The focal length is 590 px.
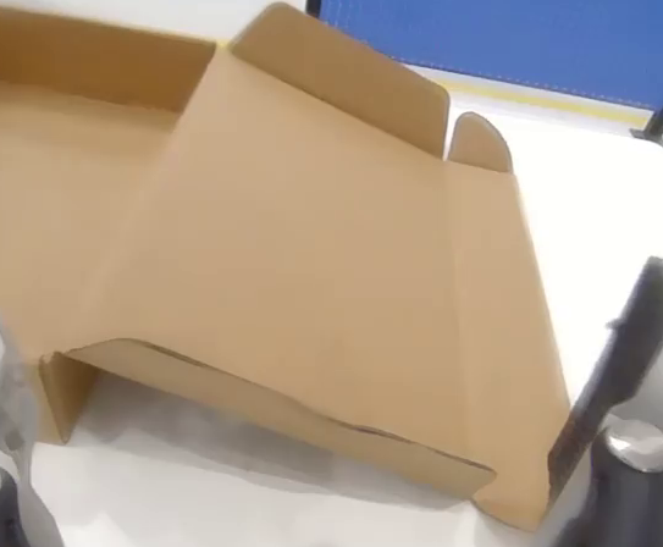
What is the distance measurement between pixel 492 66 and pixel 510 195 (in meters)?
2.17

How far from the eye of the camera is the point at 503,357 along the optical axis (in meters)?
0.36

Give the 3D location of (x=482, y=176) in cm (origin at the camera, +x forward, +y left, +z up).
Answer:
(50.6, -12.5, 8.2)

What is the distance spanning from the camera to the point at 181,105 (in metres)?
0.49

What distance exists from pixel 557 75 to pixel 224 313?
99.86 inches

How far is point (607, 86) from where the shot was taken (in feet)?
8.22

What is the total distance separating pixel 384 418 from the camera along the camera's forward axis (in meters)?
0.30

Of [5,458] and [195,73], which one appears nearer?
[5,458]

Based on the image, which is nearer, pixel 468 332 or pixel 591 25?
pixel 468 332

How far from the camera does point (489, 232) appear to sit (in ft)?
1.47

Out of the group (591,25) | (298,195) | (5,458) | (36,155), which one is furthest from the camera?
(591,25)

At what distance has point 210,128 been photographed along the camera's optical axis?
1.262 feet

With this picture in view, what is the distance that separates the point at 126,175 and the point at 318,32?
0.18 meters

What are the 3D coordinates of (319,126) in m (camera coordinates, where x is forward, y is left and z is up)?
(0.451, 0.013, 0.112)

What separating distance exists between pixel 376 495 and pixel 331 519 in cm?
2.7

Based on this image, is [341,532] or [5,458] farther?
[341,532]

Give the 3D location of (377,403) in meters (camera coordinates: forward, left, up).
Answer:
(0.302, -0.021, -0.067)

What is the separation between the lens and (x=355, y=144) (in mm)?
458

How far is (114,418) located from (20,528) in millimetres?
231

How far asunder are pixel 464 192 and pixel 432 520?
0.28 m

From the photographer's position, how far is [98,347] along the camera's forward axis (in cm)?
23.2

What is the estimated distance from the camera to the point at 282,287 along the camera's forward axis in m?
0.32

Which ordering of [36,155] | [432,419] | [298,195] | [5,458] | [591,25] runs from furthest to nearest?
[591,25] > [36,155] > [298,195] > [432,419] > [5,458]
